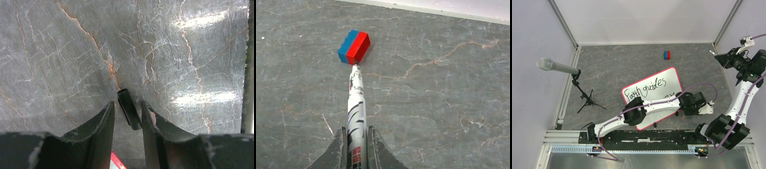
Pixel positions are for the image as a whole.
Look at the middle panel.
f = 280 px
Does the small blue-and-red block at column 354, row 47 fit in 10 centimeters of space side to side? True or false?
True
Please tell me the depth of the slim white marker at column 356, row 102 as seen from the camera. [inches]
6.1
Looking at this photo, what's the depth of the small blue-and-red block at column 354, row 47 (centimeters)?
55.8
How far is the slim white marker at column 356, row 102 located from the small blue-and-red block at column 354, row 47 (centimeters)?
41.8
